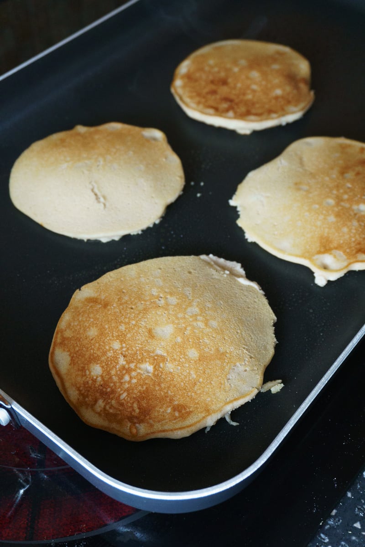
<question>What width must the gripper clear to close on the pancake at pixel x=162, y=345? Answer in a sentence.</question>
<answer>Measured across, the pancake at pixel x=162, y=345 comes to 11.0 cm.</answer>
